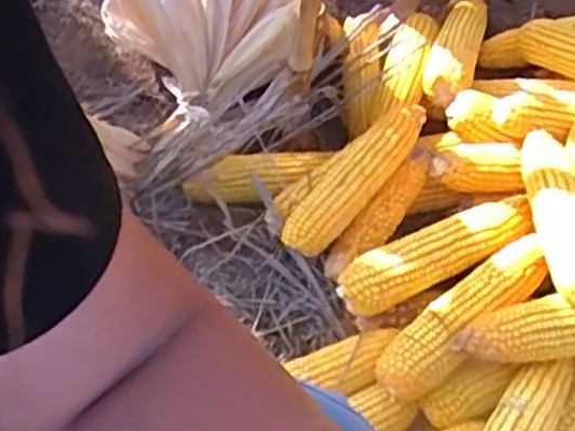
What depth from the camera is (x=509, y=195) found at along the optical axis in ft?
2.697

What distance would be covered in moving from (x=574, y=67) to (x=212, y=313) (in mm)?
709

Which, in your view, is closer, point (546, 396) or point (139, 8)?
point (546, 396)

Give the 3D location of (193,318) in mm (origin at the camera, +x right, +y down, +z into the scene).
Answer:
(-40, 44, 322)

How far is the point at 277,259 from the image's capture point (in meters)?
0.823

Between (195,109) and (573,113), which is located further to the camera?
(195,109)

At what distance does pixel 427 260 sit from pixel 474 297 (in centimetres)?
6.0

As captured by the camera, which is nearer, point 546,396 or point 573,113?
point 546,396

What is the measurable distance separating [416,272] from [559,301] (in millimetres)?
138

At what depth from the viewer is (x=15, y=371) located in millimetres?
274

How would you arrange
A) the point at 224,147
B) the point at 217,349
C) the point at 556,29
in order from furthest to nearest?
the point at 556,29
the point at 224,147
the point at 217,349

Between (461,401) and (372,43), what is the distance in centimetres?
45.7

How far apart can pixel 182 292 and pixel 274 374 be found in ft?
0.176

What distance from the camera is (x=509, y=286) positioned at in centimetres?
72.3

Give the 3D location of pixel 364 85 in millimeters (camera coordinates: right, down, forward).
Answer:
(97, -163, 942)

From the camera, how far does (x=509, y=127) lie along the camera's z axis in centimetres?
83.2

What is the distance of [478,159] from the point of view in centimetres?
83.3

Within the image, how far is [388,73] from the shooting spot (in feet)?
3.023

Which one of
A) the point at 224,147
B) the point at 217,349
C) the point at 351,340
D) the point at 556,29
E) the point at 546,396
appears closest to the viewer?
the point at 217,349

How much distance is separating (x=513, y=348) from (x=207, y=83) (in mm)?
466

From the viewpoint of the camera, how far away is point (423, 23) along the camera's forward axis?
96.1 centimetres

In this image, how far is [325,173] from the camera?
0.841 metres

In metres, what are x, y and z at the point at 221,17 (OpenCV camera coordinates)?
(-0.076, -0.230, 0.881)
